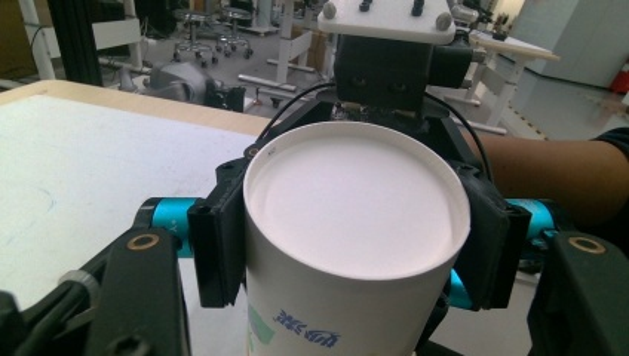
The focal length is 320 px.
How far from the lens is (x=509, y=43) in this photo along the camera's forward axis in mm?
2427

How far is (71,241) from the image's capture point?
0.253 meters

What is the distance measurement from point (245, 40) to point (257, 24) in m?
1.208

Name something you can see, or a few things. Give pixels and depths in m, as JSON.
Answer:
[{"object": "cup", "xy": [356, 200], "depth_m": 0.083}]

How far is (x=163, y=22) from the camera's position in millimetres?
3647

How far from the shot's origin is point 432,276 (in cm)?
7.0

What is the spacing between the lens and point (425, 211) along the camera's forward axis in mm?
82

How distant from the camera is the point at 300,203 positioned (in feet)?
0.268

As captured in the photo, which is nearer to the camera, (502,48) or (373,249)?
(373,249)

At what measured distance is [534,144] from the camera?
0.866 feet

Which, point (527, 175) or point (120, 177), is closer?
point (527, 175)

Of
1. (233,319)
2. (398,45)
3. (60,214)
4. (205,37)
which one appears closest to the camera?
(398,45)

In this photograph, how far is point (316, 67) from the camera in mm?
3285

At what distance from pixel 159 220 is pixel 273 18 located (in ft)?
19.100

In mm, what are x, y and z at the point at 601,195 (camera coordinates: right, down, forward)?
(233, 14, 260)

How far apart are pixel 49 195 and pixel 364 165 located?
327mm

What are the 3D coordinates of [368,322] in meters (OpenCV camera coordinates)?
(0.012, 0.033, 0.072)

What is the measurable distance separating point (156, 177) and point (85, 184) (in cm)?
6.4
